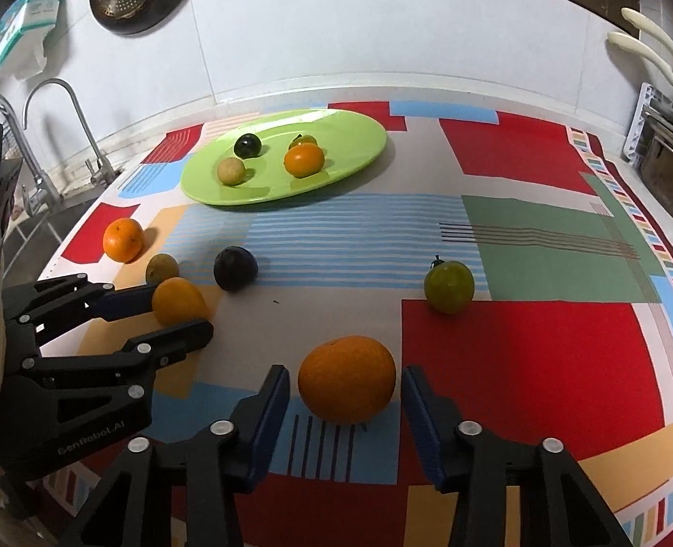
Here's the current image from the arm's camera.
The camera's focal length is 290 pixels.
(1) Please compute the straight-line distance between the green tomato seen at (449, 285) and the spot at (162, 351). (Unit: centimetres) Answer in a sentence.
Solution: A string stretched from the green tomato seen at (449, 285) to the spot at (162, 351) would measure 14.6 centimetres.
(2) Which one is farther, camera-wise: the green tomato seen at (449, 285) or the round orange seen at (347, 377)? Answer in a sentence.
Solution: Depth comparison of the green tomato seen at (449, 285) and the round orange seen at (347, 377): the farther is the green tomato.
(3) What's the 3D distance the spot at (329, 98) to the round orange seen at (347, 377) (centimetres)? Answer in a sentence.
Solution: In the real scene, the spot at (329, 98) and the round orange seen at (347, 377) are separated by 39.3 centimetres, point to point.
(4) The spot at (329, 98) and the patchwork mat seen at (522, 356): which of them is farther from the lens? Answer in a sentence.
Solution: Of the spot at (329, 98) and the patchwork mat seen at (522, 356), the more distant from the viewpoint is the spot at (329, 98).
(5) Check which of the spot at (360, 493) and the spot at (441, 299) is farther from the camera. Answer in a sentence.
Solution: Of the two, the spot at (360, 493) and the spot at (441, 299), the farther is the spot at (441, 299).
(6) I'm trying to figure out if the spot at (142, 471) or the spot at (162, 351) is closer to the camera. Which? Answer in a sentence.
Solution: Between the spot at (162, 351) and the spot at (142, 471), the nearer to the camera turns out to be the spot at (142, 471).
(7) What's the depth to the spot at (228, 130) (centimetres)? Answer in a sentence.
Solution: The distance between the lens and the spot at (228, 130) is 38.3 centimetres.
